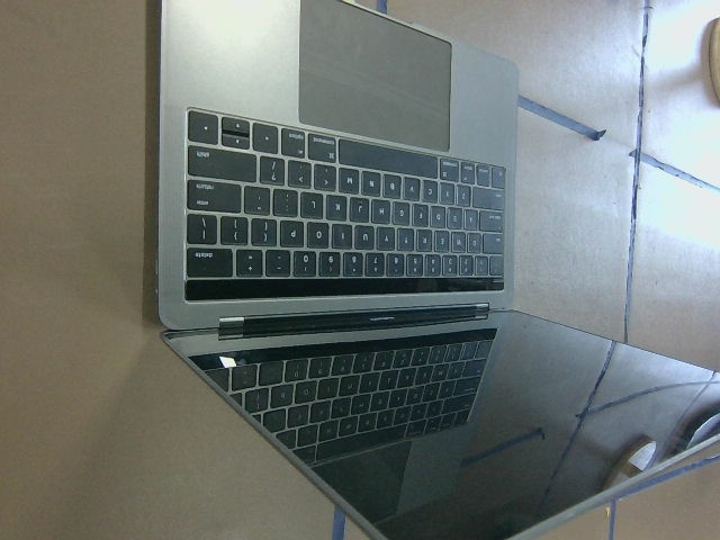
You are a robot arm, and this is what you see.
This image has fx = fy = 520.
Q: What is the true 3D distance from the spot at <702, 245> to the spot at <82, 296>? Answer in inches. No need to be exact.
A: ~31 in
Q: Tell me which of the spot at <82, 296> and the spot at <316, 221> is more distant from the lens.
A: The spot at <316, 221> is the more distant one.
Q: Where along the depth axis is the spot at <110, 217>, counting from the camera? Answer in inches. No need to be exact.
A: That's 11 in.
